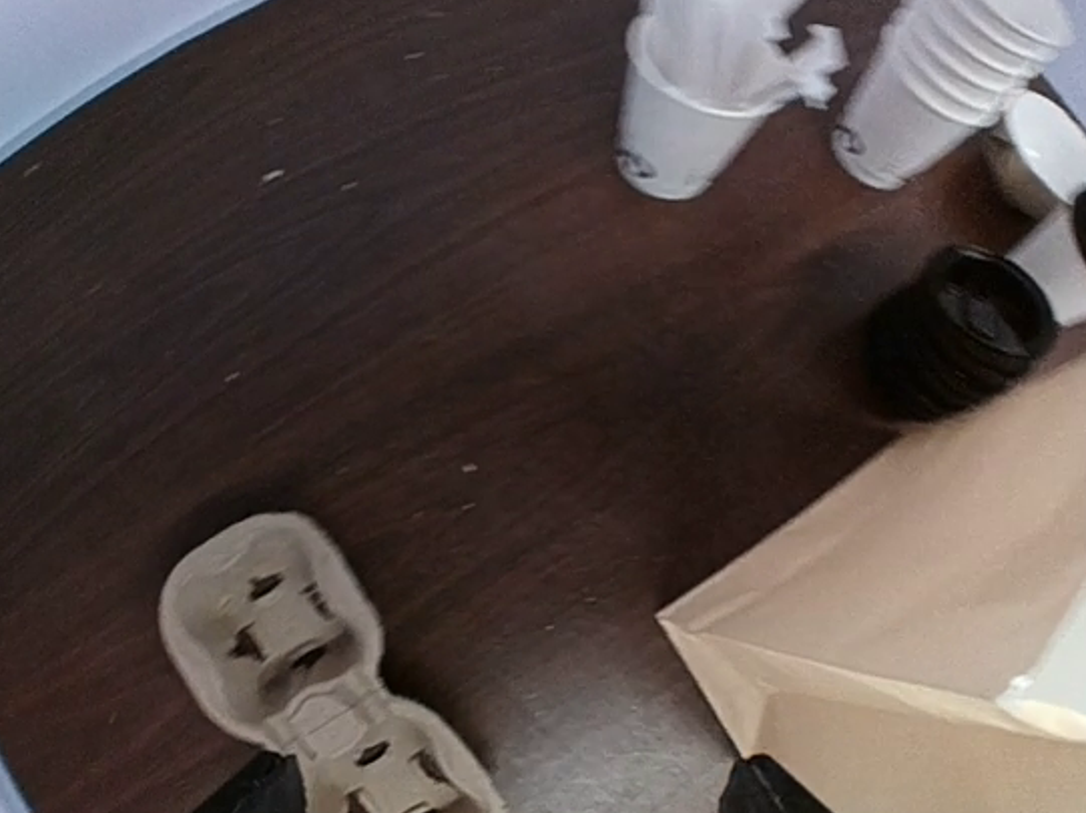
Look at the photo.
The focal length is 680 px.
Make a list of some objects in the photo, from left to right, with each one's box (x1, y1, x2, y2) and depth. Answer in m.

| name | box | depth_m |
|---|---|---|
| white paper cup | [616, 18, 779, 201] | 0.354 |
| white plastic utensil | [737, 26, 847, 108] | 0.259 |
| white paper cup | [833, 54, 996, 191] | 0.378 |
| stack of black lids | [867, 247, 1058, 422] | 0.324 |

